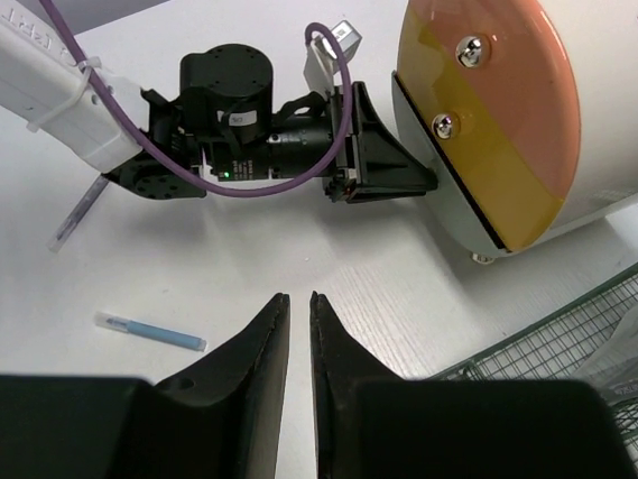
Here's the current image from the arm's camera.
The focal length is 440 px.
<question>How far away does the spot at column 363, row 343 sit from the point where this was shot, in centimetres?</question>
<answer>About 42.4 centimetres</answer>
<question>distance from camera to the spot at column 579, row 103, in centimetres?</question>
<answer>About 25.3 centimetres</answer>
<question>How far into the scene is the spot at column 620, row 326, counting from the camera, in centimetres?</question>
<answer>About 40.9 centimetres</answer>
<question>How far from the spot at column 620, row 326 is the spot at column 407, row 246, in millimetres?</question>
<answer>About 215 millimetres</answer>
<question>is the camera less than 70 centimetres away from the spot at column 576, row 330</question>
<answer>Yep</answer>
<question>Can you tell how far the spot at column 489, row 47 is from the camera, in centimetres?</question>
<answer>About 28.6 centimetres</answer>
